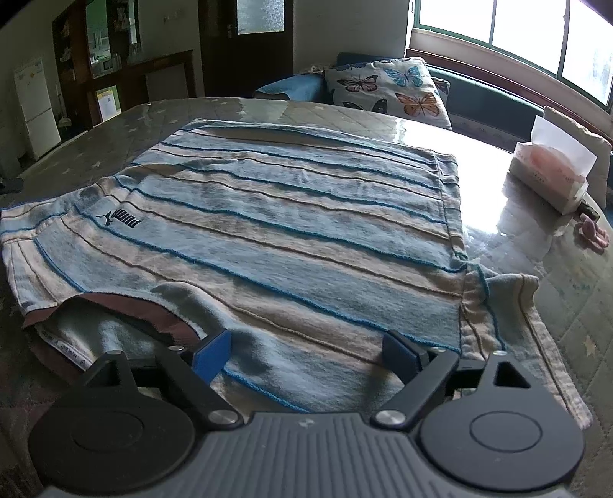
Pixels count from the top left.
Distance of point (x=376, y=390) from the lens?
138 mm
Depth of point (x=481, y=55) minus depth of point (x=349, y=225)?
1243 mm
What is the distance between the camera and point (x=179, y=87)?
2093 mm
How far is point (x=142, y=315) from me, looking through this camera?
165 mm
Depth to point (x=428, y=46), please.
1627 mm
